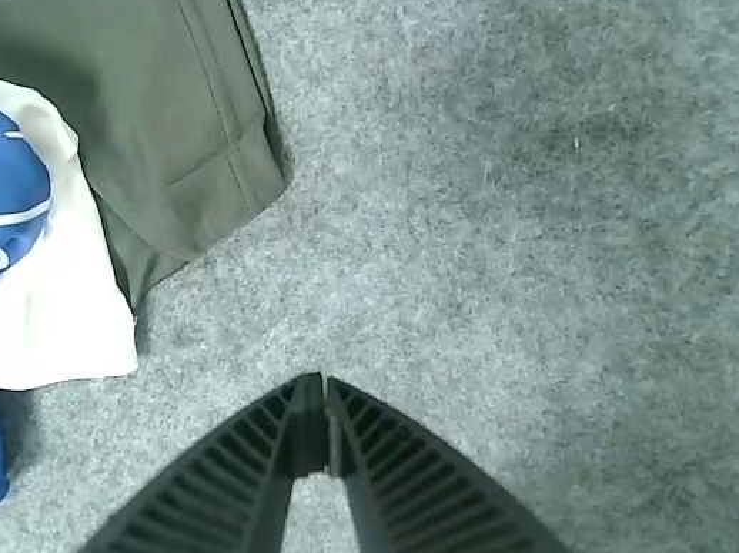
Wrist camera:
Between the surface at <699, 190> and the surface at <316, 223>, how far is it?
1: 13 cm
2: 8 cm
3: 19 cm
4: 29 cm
1: 13 cm
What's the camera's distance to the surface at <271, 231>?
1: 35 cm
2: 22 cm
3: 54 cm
2: 22 cm
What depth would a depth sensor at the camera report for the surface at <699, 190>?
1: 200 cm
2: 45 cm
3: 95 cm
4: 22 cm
4: 22 cm
